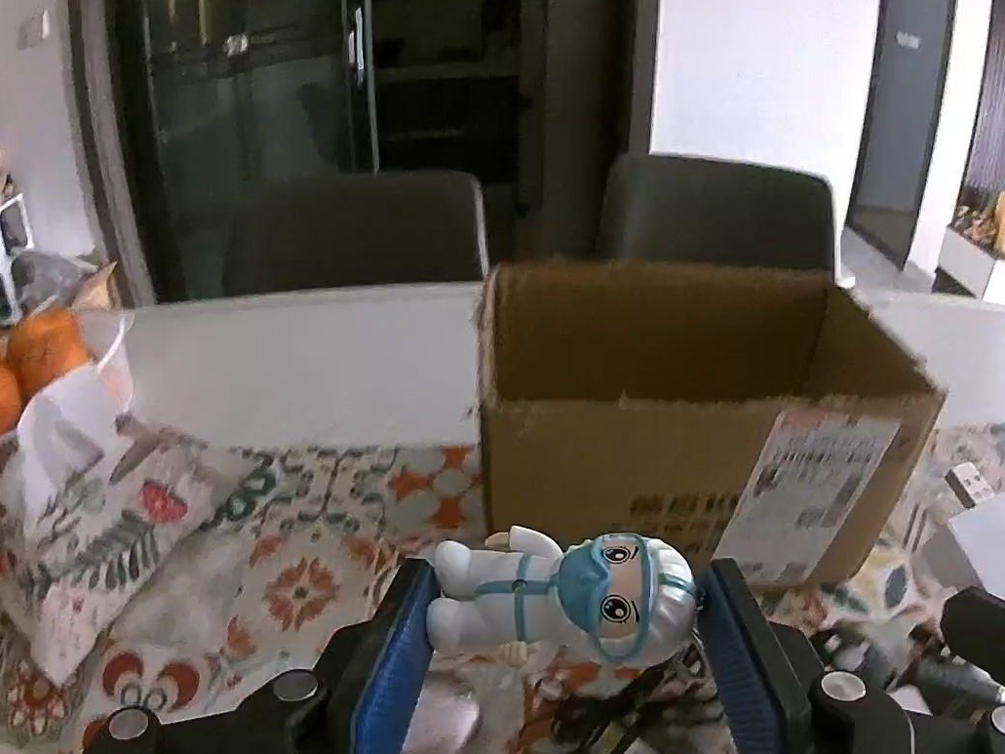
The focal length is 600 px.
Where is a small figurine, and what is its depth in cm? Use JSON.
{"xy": [620, 596], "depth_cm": 10.3}
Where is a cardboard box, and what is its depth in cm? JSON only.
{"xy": [745, 416], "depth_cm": 25.7}
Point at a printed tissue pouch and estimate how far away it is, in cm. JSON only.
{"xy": [62, 570], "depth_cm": 26.7}
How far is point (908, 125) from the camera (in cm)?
303.5
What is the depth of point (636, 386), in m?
0.418
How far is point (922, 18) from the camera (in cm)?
263.7
